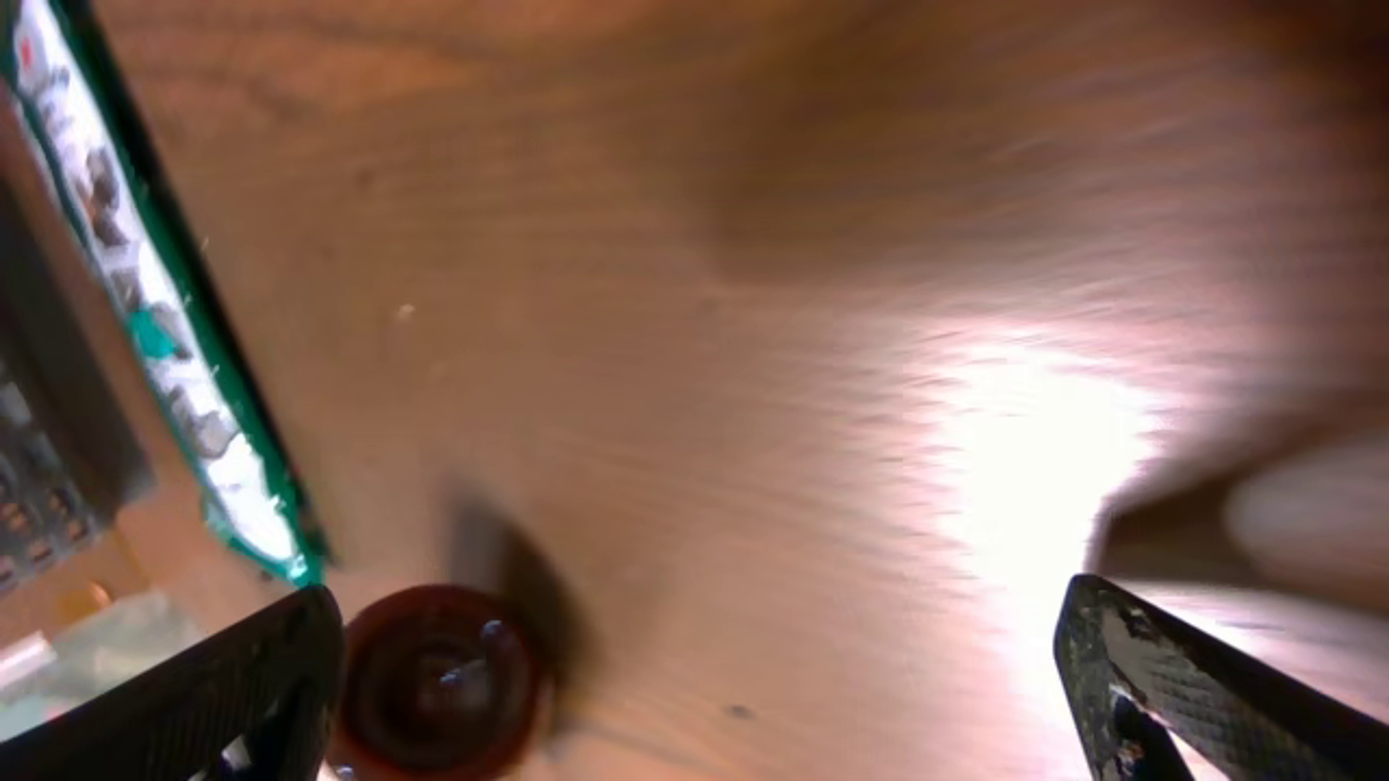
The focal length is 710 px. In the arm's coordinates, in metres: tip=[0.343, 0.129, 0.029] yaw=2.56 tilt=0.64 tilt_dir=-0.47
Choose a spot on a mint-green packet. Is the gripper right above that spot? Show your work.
Mint-green packet: pixel (74, 109)
Going straight down, the gripper lands at: (829, 494)
Gap right in the image ≈ -0.299 m
Gap up in the image ≈ 0.044 m
Image right, in the arm's axes = (cos(yaw), sin(yaw)) = (cos(2.56), sin(2.56)) = (-0.836, 0.549)
Image up, in the arm's axes = (-sin(yaw), cos(yaw)) = (-0.549, -0.836)
Move = gap right × image right + gap up × image up = -0.299 × (-0.836, 0.549) + 0.044 × (-0.549, -0.836) = (0.226, -0.201) m
New position = tip + move = (0.343, 0.129) + (0.226, -0.201) = (0.569, -0.072) m
Length of the move = √(0.226² + (-0.201)²) = 0.302 m
Lined up (within 0.02 m)? 0.302 ≥ 0.02, so no
